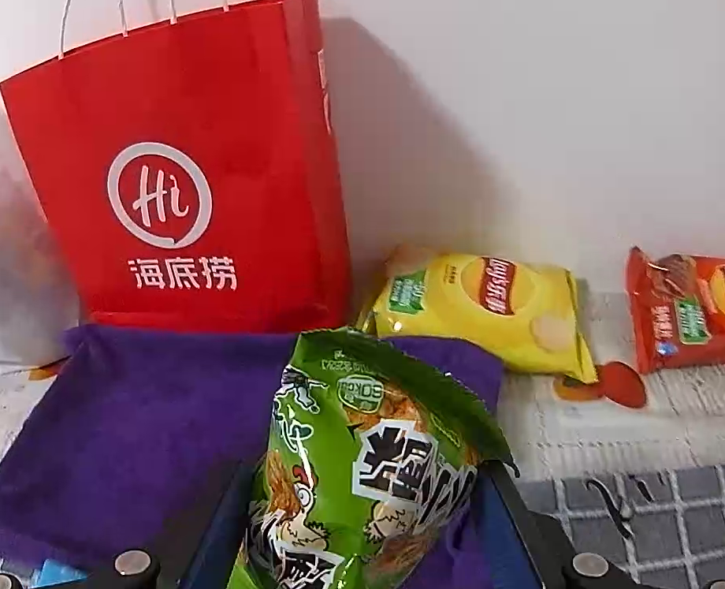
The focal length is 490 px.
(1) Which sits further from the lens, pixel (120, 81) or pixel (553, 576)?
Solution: pixel (120, 81)
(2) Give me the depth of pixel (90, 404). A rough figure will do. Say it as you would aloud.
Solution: thirty-five centimetres
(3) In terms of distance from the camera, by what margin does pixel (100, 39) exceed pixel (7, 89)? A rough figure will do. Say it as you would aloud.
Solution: seven centimetres
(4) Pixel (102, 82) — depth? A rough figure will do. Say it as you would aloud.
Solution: twenty-six centimetres
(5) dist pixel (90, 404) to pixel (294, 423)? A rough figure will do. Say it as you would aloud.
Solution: thirty-four centimetres
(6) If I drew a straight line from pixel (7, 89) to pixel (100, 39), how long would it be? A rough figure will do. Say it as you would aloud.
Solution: eleven centimetres
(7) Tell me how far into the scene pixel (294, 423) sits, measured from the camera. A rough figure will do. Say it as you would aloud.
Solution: nine centimetres
